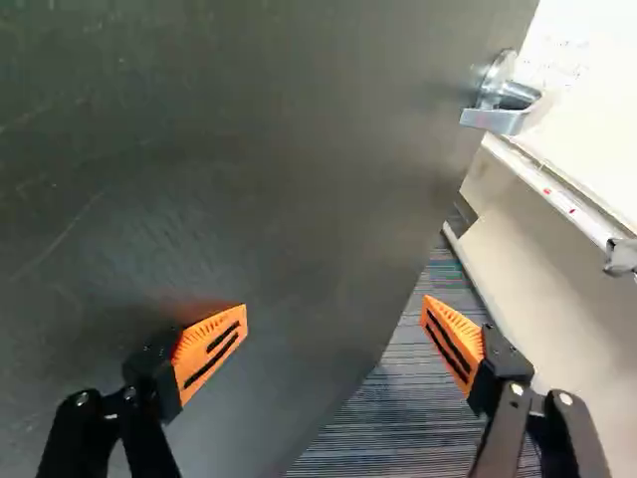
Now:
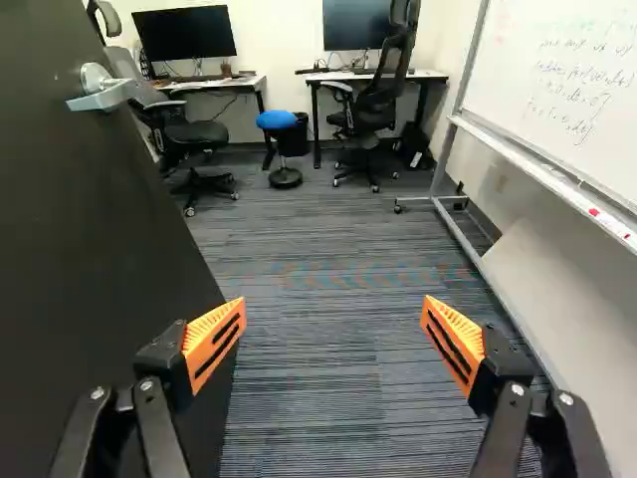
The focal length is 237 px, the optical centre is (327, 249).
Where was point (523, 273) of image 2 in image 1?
[492, 252]
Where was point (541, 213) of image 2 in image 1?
[512, 197]
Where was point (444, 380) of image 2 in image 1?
[414, 342]
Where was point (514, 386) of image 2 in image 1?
on the gripper
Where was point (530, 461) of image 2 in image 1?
hidden
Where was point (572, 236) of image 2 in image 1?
[535, 217]
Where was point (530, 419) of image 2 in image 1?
on the gripper
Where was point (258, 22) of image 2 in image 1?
out of view
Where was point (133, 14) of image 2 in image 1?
out of view
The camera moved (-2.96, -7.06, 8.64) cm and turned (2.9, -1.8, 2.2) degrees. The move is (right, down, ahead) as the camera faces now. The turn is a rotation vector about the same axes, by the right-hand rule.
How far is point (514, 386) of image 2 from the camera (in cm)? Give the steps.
Same point in image 1: it moves with the camera, so can't triangulate
Depth: about 10.4 cm
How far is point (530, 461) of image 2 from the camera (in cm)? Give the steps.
Same point in image 1: hidden, so can't triangulate
Depth: about 76.1 cm
